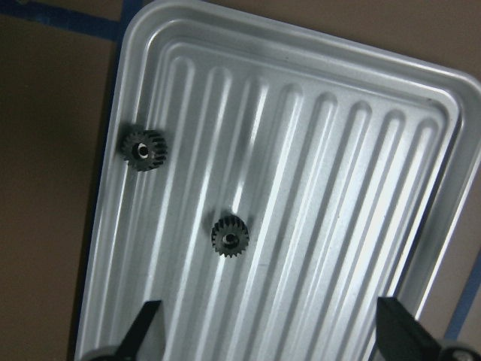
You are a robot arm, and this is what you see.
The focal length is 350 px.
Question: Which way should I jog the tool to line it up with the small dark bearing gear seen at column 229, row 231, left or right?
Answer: Left

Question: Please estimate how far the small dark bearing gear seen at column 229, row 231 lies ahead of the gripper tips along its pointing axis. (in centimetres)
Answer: About 3.9 cm

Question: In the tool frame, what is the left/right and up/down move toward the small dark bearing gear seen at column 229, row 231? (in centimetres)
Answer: 1.9 cm to the left, 2.5 cm up

